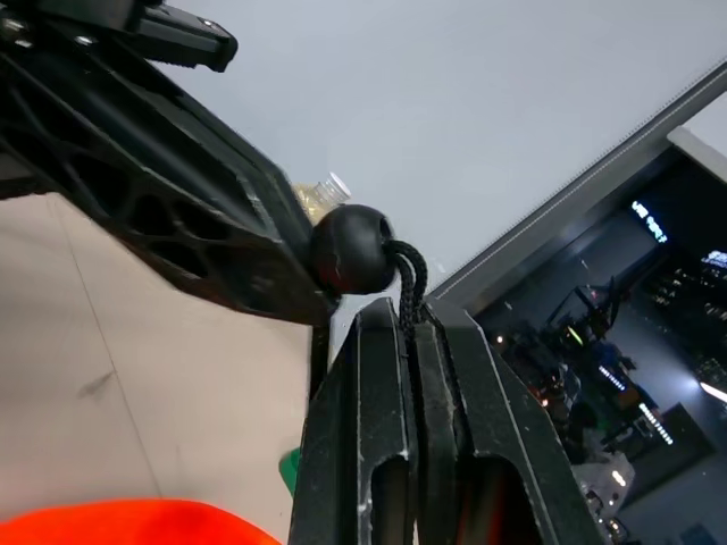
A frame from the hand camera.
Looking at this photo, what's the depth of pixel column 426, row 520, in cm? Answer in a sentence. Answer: The z-distance from the camera to pixel column 426, row 520 is 6.1cm.
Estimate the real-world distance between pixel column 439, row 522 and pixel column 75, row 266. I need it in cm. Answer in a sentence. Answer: The Euclidean distance from pixel column 439, row 522 to pixel column 75, row 266 measures 36.5cm.
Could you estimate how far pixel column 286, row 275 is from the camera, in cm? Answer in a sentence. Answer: The image puts pixel column 286, row 275 at a depth of 8.1cm.
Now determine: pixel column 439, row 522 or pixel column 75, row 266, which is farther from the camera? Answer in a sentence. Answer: For pixel column 439, row 522 versus pixel column 75, row 266, the deeper object is pixel column 75, row 266.
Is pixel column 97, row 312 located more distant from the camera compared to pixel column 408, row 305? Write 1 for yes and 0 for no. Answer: 1
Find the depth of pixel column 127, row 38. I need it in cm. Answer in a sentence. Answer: The camera sees pixel column 127, row 38 at a depth of 9.9cm.
